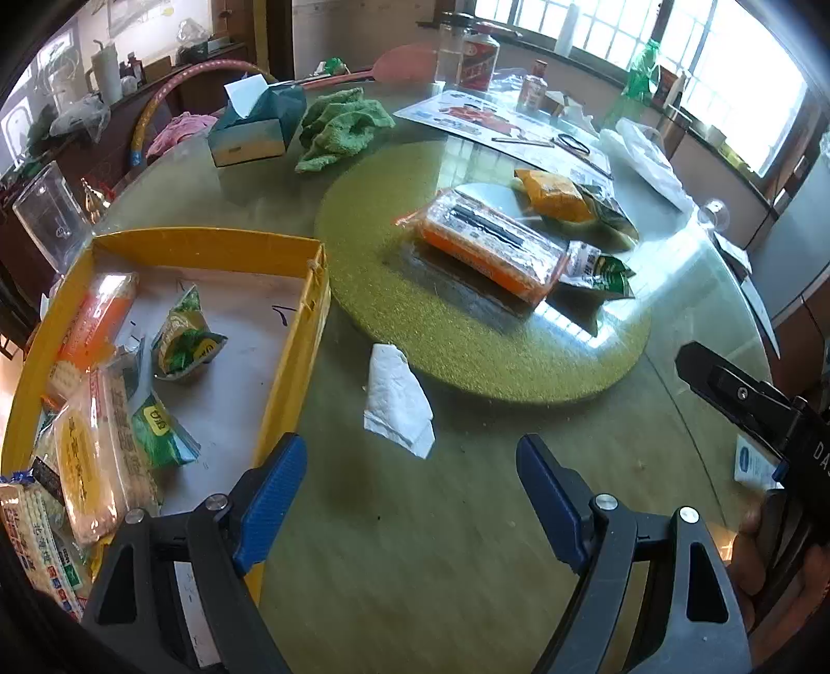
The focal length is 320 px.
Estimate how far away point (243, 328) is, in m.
0.175
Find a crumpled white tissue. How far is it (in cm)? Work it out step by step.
Pixel: (397, 394)
Edges: (367, 397), (429, 404)
Size in the image = √((429 - 367)² + (404 - 397)²) = 62 px
Physical size ≈ 3.2 cm
Depth = focal length × physical size / size in the image = 320 × 3.2 / 62 = 16.5 cm
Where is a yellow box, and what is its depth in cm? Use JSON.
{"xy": [306, 311], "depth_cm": 14.6}
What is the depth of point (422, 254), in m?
0.233
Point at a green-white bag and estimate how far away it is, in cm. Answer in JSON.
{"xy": [597, 270], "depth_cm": 22.6}
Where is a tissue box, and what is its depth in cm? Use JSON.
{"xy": [254, 125], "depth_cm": 23.3}
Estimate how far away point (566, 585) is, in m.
0.151
